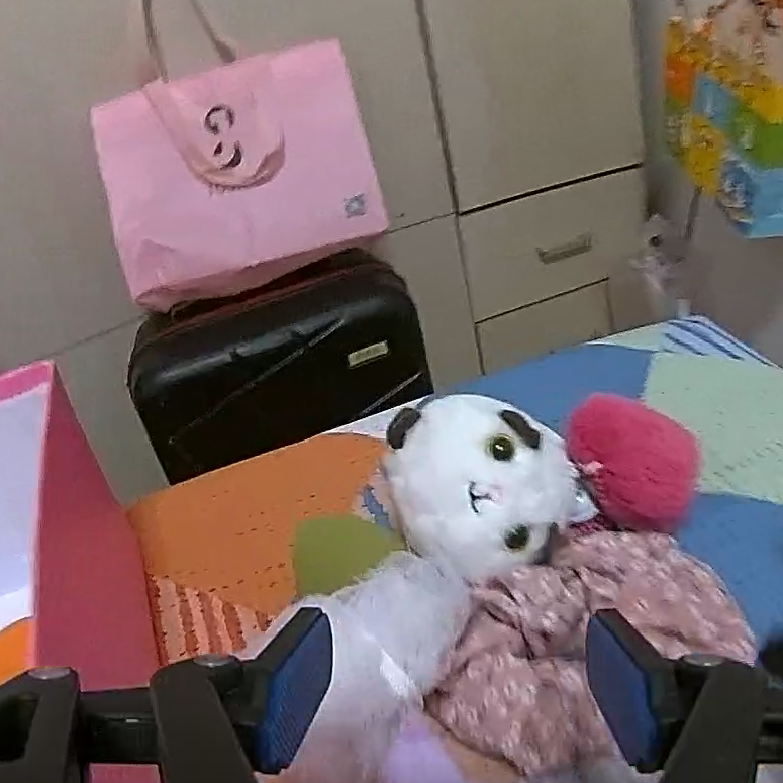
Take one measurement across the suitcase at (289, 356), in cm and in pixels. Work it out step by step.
Physical span ≈ 35.0 cm
Edge pixels: (136, 408), (417, 314)
Span in the image = √((417 - 136)² + (408 - 314)²) = 296 px
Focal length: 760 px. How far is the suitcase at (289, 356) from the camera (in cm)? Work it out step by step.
Depth = focal length · physical span / span in the image = 760 · 35.0 / 296 = 89.9 cm
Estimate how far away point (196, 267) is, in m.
0.82
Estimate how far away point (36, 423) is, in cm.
29.2
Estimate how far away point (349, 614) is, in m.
0.23
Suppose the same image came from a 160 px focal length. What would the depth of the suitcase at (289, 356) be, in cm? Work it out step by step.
Depth = focal length · physical span / span in the image = 160 · 35.0 / 296 = 18.9 cm
